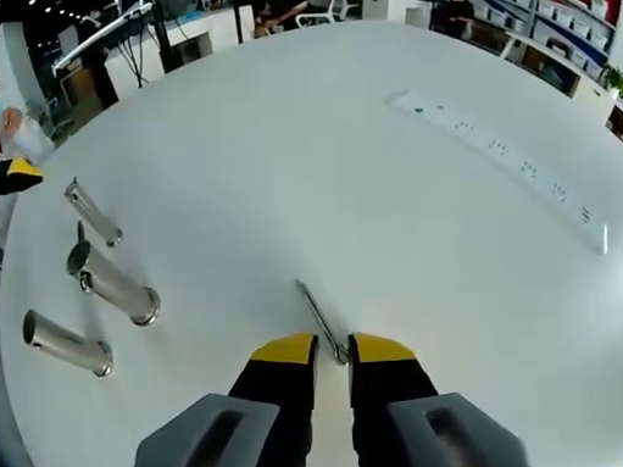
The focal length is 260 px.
Work out which of the spot at (451, 253) and the spot at (362, 0) is closer to the camera.
Options: the spot at (451, 253) | the spot at (362, 0)
the spot at (451, 253)
Work out which of the spot at (127, 320) and the spot at (468, 218) is closer to the camera.
Options: the spot at (127, 320) | the spot at (468, 218)
the spot at (127, 320)
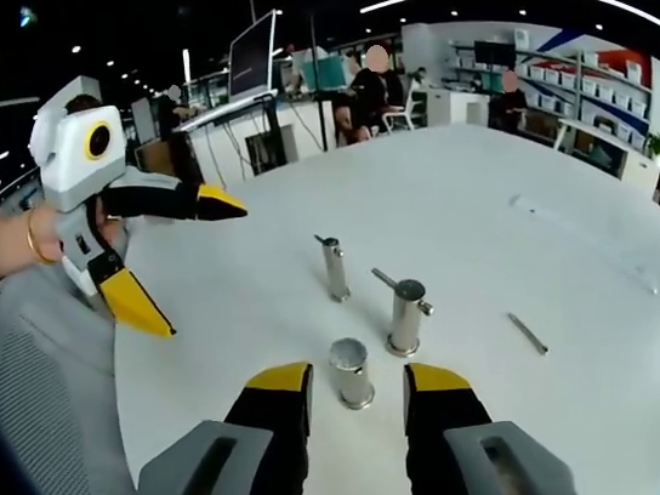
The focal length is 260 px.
Work out which of the bare pin at (350, 365) and the spot at (506, 208) is closer to the camera.
Options: the spot at (506, 208) | the bare pin at (350, 365)
the bare pin at (350, 365)
Work out which of the spot at (437, 101) and the spot at (368, 228) is closer to the camera.
Options: the spot at (368, 228) | the spot at (437, 101)
the spot at (368, 228)
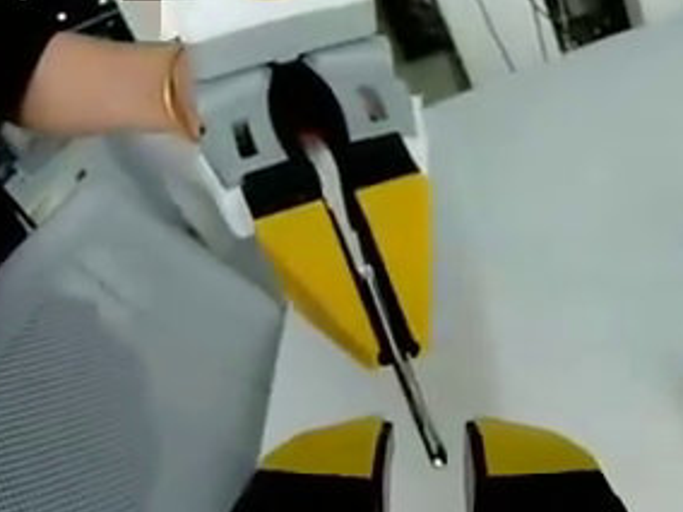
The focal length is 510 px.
Work out which of the thin cotter pin at (381, 308) and the spot at (628, 364) is closer to the camera.
Options: the thin cotter pin at (381, 308) | the spot at (628, 364)
the thin cotter pin at (381, 308)
Work out which of the spot at (227, 462) and the spot at (660, 412) is closer to the camera.
Options: the spot at (227, 462) | the spot at (660, 412)
the spot at (660, 412)
